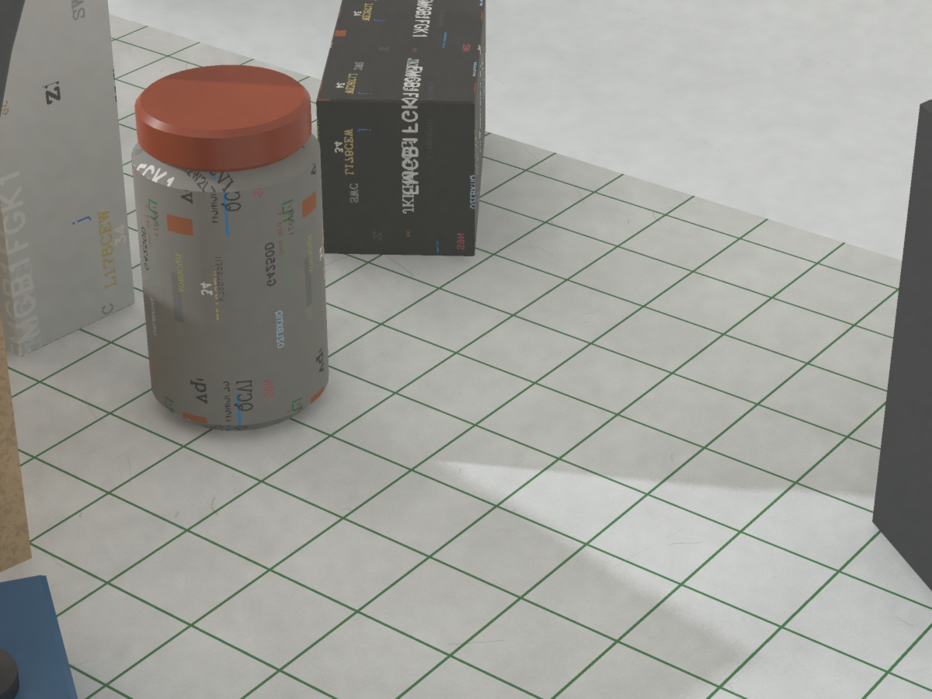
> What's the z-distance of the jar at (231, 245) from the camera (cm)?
70.2
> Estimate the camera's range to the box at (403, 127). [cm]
83.0
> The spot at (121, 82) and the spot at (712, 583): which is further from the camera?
spot at (121, 82)
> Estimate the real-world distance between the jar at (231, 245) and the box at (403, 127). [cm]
14.8
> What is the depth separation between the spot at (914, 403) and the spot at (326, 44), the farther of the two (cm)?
246.7
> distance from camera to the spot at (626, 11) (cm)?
323.3
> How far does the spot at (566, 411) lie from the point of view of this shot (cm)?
75.6
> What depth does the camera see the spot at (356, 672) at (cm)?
62.9
